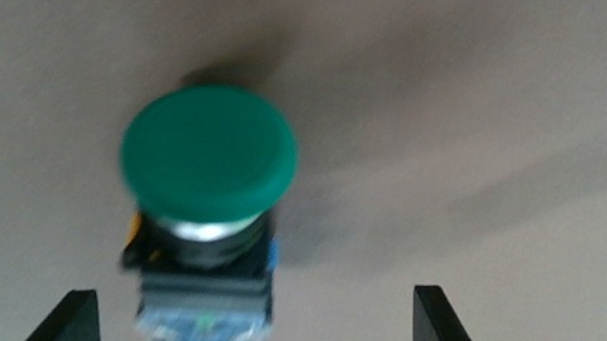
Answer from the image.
**Question:** The green-capped button seen at (208, 152) — depth in centimeters?
**Answer:** 11.5 cm.

**Question:** What translation, sideways and vertical only, points the jaws at the green-capped button seen at (208, 152) in centimeters?
**Answer:** Move 0.7 cm left and 5.4 cm up to align with the green-capped button seen at (208, 152).

